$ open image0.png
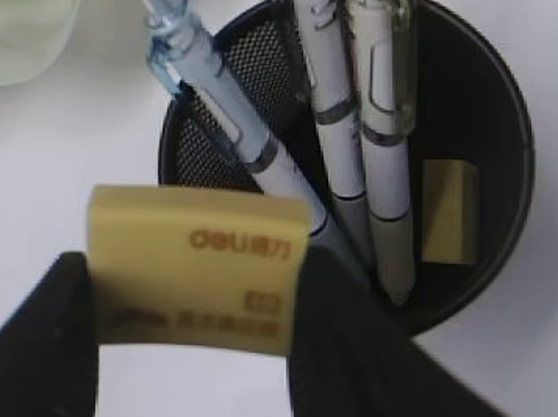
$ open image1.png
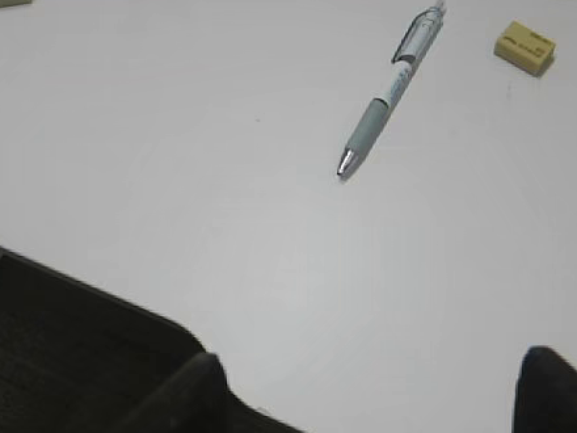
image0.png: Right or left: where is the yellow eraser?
left
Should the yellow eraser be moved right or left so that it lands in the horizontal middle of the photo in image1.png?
left
